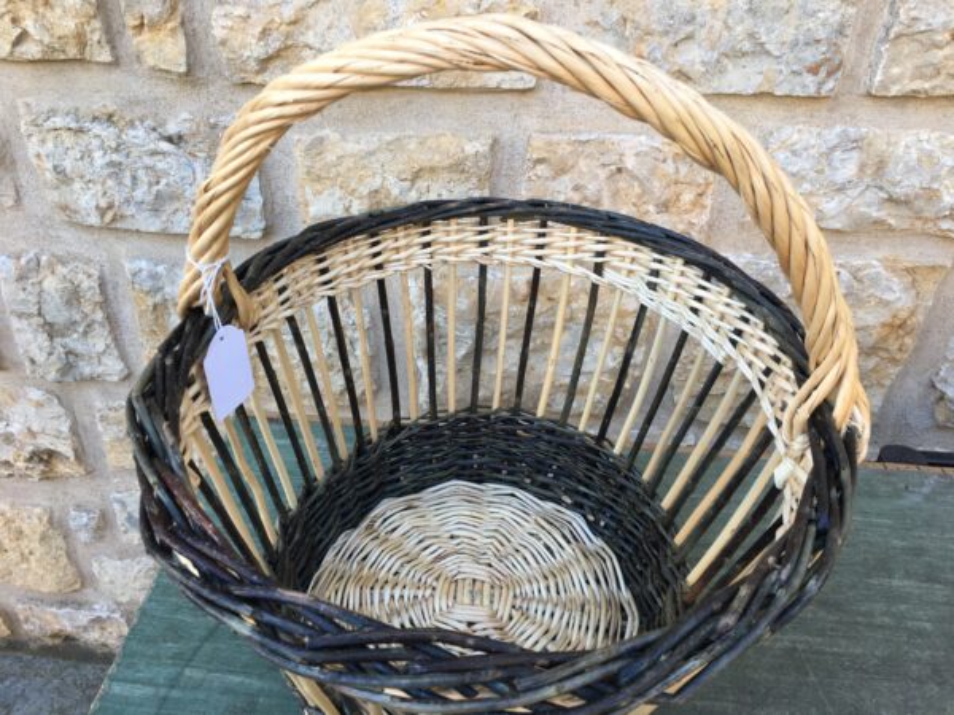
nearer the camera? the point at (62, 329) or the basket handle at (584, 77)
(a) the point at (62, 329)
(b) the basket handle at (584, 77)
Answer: (b)
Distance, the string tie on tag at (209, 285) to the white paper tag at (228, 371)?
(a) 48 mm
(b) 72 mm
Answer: (a)
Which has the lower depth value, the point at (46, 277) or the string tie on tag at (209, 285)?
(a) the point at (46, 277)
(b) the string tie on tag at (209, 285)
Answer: (b)
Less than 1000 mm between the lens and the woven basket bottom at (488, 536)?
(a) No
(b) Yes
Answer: (b)
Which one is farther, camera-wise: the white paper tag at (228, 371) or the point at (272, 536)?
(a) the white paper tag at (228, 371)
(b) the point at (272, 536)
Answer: (b)
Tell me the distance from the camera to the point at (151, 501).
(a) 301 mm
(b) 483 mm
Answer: (b)
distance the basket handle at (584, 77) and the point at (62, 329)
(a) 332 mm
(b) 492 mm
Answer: (b)
